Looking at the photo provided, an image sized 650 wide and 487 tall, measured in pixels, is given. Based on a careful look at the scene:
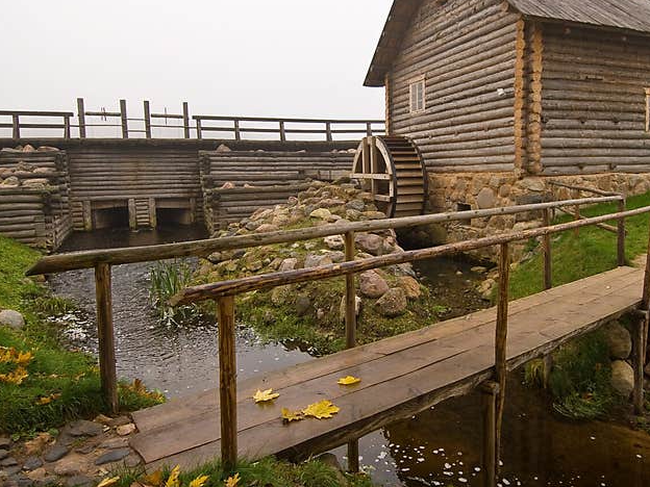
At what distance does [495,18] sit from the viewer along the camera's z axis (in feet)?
40.5

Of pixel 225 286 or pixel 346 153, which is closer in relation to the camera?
pixel 225 286

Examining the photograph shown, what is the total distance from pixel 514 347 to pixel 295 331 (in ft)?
15.4

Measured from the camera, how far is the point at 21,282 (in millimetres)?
10992

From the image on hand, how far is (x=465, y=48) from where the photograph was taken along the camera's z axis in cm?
1365

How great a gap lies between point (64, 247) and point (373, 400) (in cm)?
1637

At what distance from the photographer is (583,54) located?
1191 cm

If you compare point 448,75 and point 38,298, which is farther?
point 448,75

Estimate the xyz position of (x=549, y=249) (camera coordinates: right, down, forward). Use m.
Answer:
(3.13, 0.08, 6.95)

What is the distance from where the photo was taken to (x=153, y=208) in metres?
21.6

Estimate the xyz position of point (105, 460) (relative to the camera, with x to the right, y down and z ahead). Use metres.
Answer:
(-1.19, 1.19, 2.94)

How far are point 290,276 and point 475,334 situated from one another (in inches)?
107

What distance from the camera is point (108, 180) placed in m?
21.2

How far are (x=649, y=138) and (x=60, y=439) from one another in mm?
14536

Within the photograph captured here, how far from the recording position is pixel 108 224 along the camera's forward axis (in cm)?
2315

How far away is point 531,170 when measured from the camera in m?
11.6

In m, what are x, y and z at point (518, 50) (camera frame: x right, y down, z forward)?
(4.41, -4.41, 11.46)

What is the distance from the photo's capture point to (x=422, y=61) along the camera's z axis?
52.1 feet

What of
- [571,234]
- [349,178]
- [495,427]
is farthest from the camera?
[349,178]

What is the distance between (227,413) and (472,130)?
12.3 meters

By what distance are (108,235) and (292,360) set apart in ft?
47.4

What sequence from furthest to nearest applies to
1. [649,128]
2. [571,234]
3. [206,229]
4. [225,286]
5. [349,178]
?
[206,229], [349,178], [649,128], [571,234], [225,286]

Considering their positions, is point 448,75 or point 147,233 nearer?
point 448,75
